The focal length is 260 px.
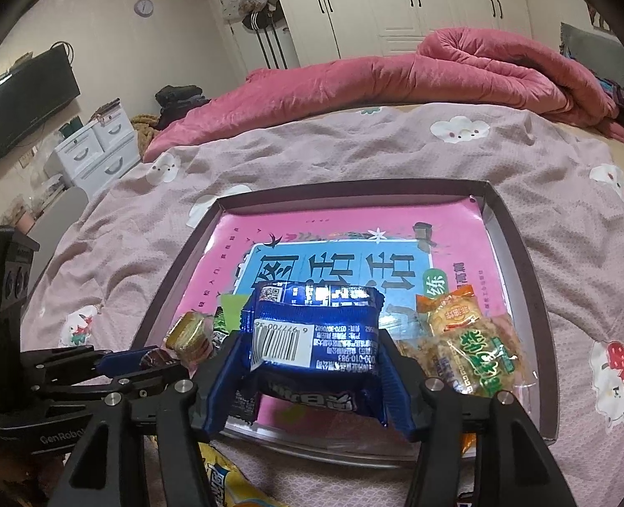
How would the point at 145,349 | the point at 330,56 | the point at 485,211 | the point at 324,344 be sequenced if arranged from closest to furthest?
the point at 324,344 → the point at 145,349 → the point at 485,211 → the point at 330,56

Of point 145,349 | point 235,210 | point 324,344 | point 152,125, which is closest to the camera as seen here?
point 324,344

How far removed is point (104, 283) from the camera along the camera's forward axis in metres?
0.285

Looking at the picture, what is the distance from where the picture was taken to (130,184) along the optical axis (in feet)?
1.443

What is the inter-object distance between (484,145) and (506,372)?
0.310 meters

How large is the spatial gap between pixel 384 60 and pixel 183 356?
71.2 cm

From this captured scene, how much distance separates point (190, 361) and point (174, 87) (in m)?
2.401

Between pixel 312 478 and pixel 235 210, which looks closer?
pixel 312 478

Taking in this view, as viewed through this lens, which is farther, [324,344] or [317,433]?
[317,433]

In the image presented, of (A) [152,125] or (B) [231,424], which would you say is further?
(A) [152,125]

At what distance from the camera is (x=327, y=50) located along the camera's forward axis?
6.076 ft

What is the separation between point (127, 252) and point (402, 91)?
0.659m

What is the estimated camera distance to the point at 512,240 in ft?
0.528

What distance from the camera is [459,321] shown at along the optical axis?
0.423ft

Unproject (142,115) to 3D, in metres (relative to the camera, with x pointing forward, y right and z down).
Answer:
(1.281, -1.149, -0.964)

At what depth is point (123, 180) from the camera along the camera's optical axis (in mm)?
437

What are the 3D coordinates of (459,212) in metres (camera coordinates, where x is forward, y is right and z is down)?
(0.213, 0.140, -0.041)

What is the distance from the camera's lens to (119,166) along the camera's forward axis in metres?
1.125

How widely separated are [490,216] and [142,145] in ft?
5.643

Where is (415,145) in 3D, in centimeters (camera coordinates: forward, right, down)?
(30.7, 14.0, -15.0)

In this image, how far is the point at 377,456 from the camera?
0.338 feet

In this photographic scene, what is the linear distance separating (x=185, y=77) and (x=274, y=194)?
260.4 centimetres

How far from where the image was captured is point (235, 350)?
0.096 meters
